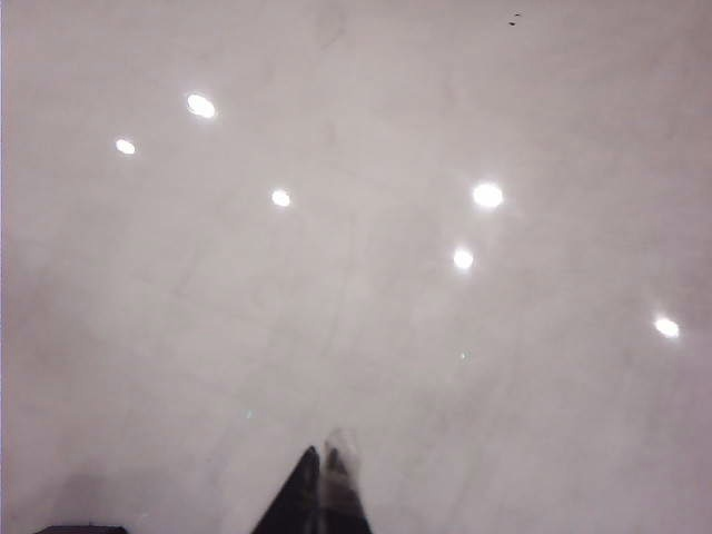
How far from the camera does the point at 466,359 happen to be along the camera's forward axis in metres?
0.268

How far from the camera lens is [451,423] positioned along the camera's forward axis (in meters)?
0.263

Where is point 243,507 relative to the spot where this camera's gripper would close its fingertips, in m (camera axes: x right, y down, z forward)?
(-0.053, 0.089, 0.169)

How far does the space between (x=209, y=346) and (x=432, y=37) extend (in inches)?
8.80

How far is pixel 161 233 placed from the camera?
0.288 metres

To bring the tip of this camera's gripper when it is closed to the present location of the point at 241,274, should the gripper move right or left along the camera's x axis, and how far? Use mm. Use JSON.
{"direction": "left", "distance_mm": 58}

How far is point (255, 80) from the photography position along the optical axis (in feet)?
1.002

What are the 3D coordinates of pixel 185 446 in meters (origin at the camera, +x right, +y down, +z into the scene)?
(-0.093, 0.096, 0.268)

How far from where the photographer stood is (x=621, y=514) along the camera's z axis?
0.249m

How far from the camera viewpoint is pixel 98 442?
10.57 inches

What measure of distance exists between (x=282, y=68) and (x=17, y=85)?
16.1cm

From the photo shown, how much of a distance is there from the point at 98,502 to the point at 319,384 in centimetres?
13.0

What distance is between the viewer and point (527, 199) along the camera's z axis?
0.934ft

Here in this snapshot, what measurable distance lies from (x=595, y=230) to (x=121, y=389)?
271 millimetres

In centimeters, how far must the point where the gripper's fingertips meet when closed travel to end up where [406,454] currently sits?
17.9

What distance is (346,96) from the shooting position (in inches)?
11.88

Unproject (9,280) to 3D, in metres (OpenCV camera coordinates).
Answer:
(-0.197, 0.009, 0.284)

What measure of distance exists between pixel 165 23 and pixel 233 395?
0.752 feet

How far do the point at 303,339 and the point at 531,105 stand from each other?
188 millimetres

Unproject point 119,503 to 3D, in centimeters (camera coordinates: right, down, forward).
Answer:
(-12.6, 12.4, 26.4)

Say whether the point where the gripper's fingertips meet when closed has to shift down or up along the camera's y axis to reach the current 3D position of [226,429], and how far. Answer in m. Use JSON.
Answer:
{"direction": "down", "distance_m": 0.050}

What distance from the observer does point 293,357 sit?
0.893ft
